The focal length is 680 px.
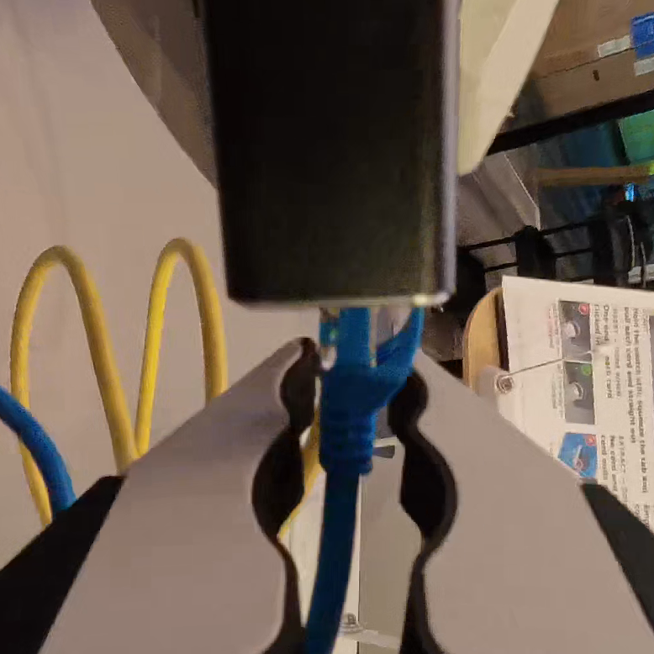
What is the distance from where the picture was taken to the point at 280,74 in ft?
0.250

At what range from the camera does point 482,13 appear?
105 mm

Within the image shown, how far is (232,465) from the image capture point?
0.095 metres

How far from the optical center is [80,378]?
0.359m

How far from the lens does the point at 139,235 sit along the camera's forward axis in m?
0.415

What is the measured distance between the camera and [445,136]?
0.078 metres
